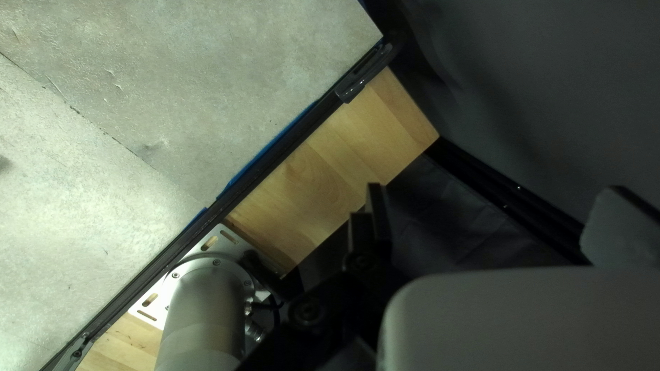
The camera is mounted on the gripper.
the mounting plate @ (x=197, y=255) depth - 49.9 centimeters
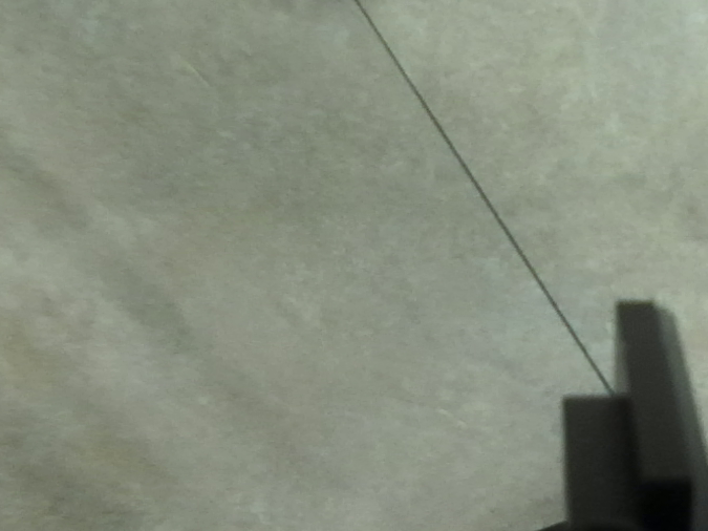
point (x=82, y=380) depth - 31.7 centimeters
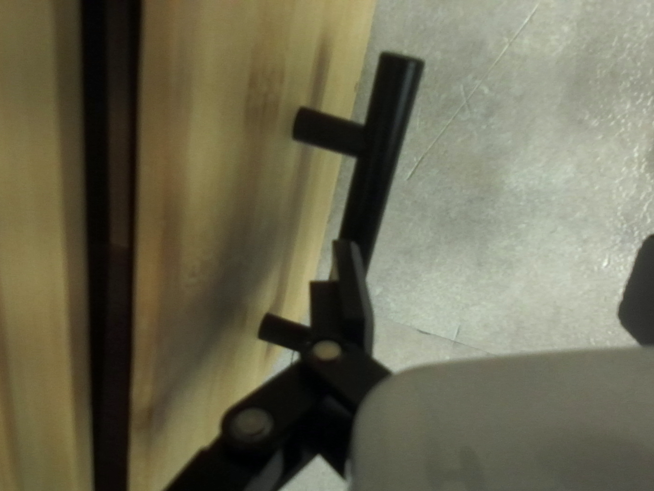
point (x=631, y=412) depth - 7.3 centimeters
